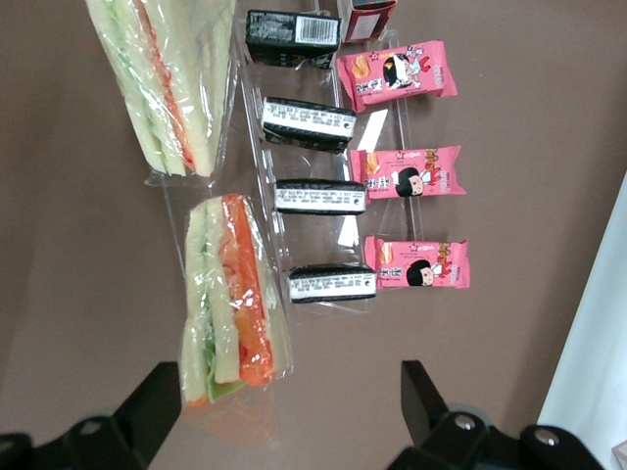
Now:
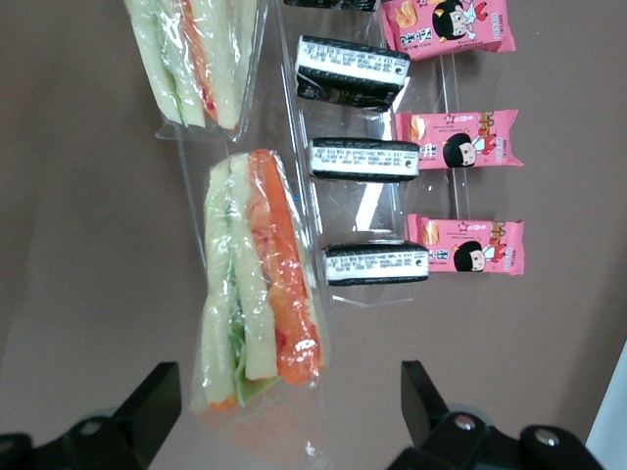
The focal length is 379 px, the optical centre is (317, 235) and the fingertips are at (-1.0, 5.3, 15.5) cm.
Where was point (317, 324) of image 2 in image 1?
[273, 339]
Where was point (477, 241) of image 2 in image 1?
[426, 259]
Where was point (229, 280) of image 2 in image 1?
[204, 306]
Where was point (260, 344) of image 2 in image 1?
[226, 355]
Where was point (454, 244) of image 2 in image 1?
[406, 262]
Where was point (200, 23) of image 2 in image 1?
[179, 104]
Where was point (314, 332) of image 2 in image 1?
[269, 346]
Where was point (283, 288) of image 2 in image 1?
[246, 311]
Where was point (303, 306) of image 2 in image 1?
[261, 326]
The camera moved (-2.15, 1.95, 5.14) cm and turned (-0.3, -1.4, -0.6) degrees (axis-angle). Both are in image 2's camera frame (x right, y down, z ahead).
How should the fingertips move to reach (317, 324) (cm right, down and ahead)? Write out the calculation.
In image 1: (273, 339)
Lens distortion: small
Corrected for the turn = (273, 339) rotated by (0.3, 1.4, 0.6) degrees = (281, 336)
Shift in x = 281 - 317 = -36 px
Pixels from centre = 281 - 317 = -36 px
Depth = (focal length * move right - pixels from centre * move ahead) / shift = (379 * (-2.15) - (-36) * 5.14) / (-36) = (-814.85 - (-185.04)) / (-36) = -629.81 / (-36) = 17.5 cm
Right of the camera = (x - centre x) * depth / focal length = (317 - 317) * 17.5 / 379 = 0.0 cm
Down from the camera = (y - centre y) * depth / focal length = (324 - 235) * 17.5 / 379 = 4.1 cm
From the fingertips = (right, down, depth) - fingertips = (0.0, 4.1, 17.5) - (-1.0, 5.3, 15.5) = (1.0, -1.2, 2.0) cm
Between the fingers? no
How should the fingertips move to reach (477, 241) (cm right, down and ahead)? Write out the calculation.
In image 1: (426, 259)
Lens distortion: small
Corrected for the turn = (426, 259) rotated by (0.3, 1.4, 0.6) degrees = (436, 258)
Shift in x = 436 - 477 = -41 px
Pixels from centre = 436 - 317 = 119 px
Depth = (focal length * move right - pixels from centre * move ahead) / shift = (379 * (-2.15) - 119 * 5.14) / (-41) = (-814.85 - 611.66) / (-41) = -1426.51 / (-41) = 34.8 cm
Right of the camera = (x - centre x) * depth / focal length = (477 - 317) * 34.8 / 379 = 14.7 cm
Down from the camera = (y - centre y) * depth / focal length = (241 - 235) * 34.8 / 379 = 0.6 cm
From the fingertips = (right, down, depth) - fingertips = (14.7, 0.6, 34.8) - (-1.0, 5.3, 15.5) = (15.7, -4.7, 19.3) cm
Between the fingers? no
